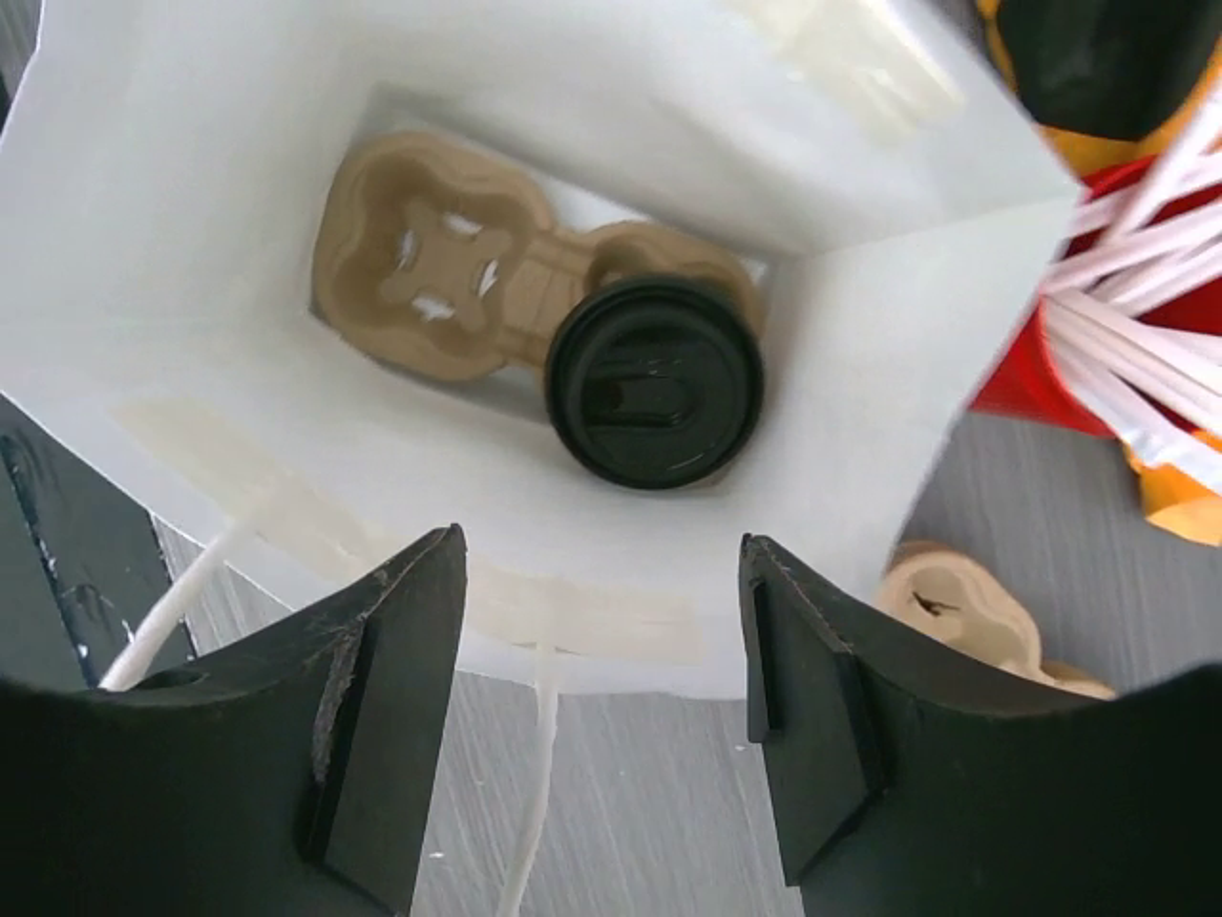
Find the true width of the black lid located at (655, 367). Give it in cm.
=> 8.4 centimetres
Could you work out the distance between the black lid located at (655, 367) and the white bag located at (180, 132)? Give it in cm.
=> 16.7 centimetres
